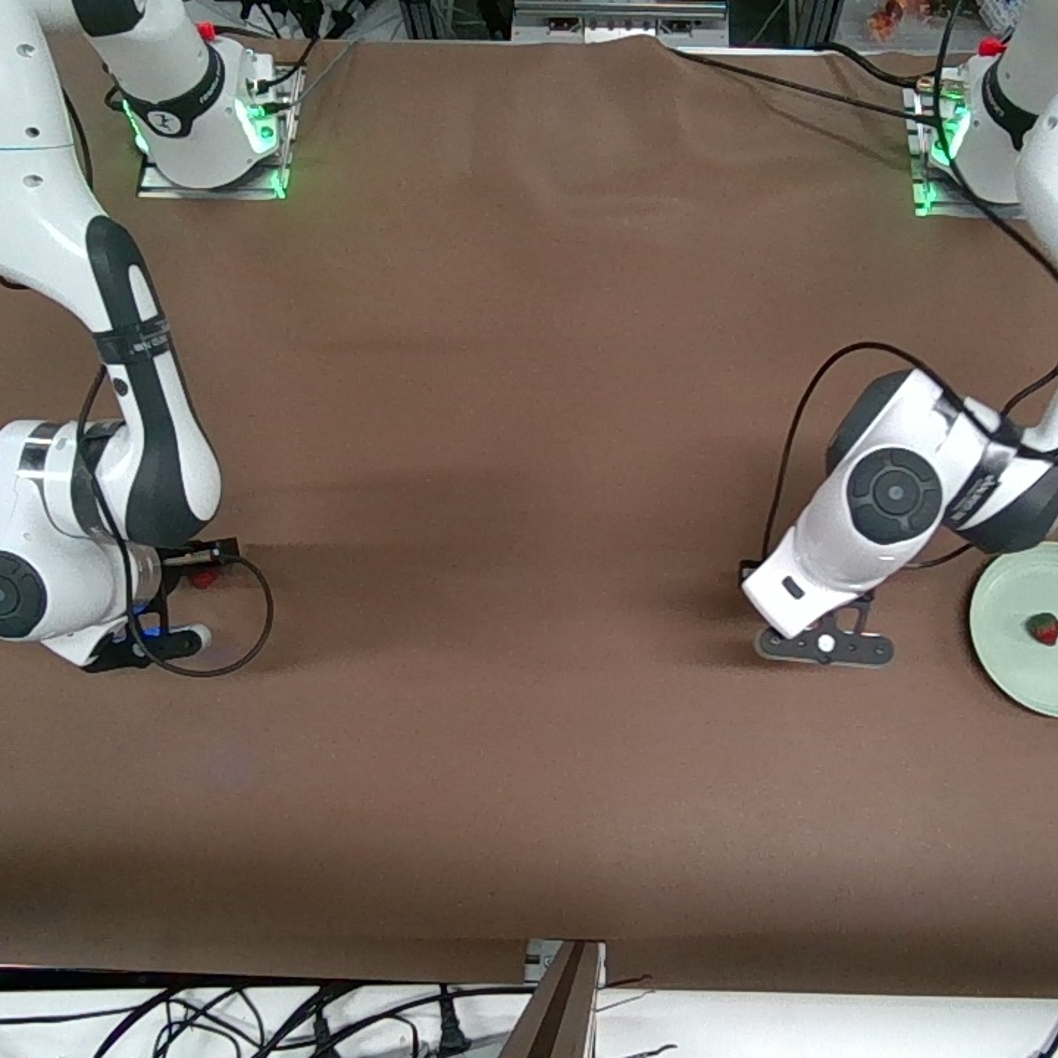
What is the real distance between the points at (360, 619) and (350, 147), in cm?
64.9
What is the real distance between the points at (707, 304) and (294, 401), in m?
0.524
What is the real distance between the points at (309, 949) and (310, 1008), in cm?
5.4
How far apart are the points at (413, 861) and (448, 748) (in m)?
0.119
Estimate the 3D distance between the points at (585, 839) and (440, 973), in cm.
19.3
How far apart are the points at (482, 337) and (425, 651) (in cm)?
39.9
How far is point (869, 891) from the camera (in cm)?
98.4
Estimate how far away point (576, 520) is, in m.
1.114
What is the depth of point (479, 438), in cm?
114.5
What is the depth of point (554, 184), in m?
1.251
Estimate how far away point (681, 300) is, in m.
1.204
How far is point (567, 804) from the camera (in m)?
1.010
